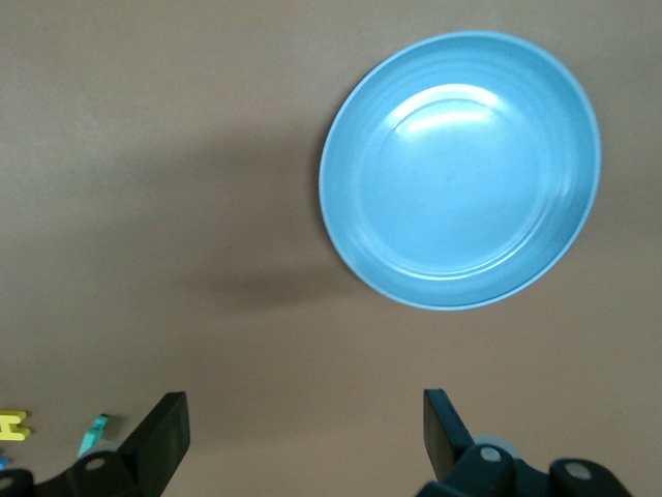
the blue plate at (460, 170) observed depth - 300 millimeters.
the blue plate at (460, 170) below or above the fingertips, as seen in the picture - Above.
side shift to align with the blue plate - 108 millimeters to the right.
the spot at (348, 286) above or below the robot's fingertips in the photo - Above.
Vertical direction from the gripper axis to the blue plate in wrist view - Up.
